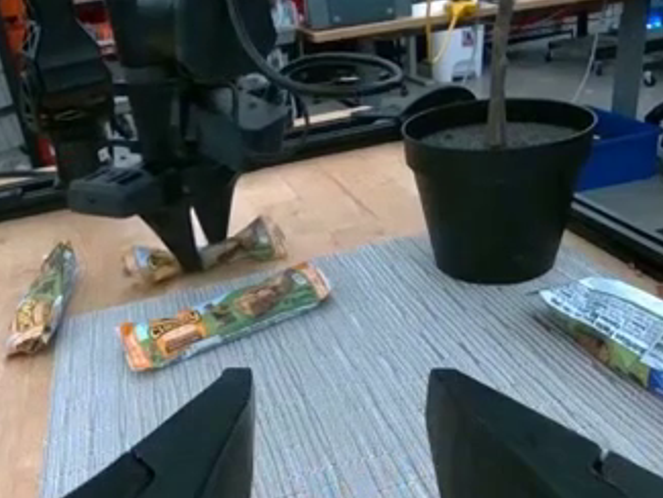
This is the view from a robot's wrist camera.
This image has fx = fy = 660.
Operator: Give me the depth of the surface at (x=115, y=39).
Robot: 409 millimetres.
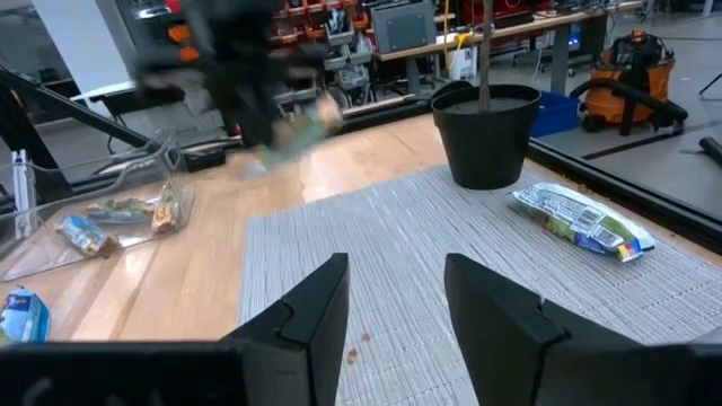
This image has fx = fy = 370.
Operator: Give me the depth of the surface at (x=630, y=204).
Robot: 349 millimetres.
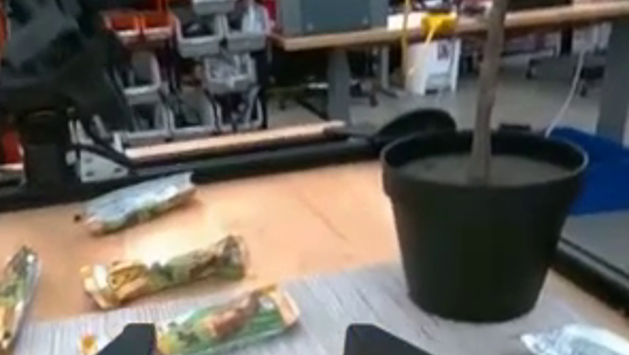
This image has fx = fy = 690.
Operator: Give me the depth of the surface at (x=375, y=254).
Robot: 553 millimetres.
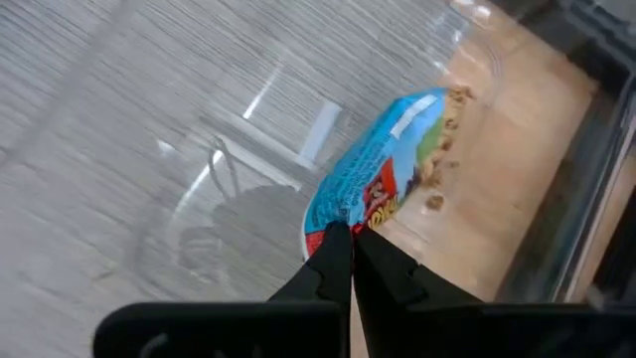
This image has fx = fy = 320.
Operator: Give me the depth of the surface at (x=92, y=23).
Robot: 171 millimetres.
